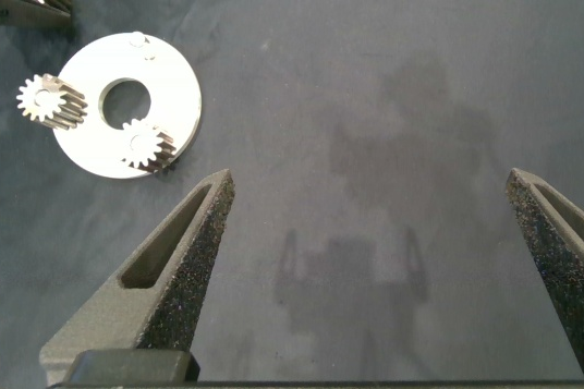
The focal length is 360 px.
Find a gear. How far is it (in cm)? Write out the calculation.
Pixel: (52, 102)
Endpoints: (43, 124), (60, 80)
Apparent span = √((60 - 43)² + (124 - 80)²) = 47 px
True span ≈ 4.2 cm
Depth = focal length × true span / apparent span = 360 × 4.2 / 47 = 32.2 cm
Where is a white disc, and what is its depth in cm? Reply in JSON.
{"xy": [120, 59], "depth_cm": 32.9}
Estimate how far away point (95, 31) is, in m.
0.34
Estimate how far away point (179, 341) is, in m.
0.08
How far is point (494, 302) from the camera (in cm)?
30.8
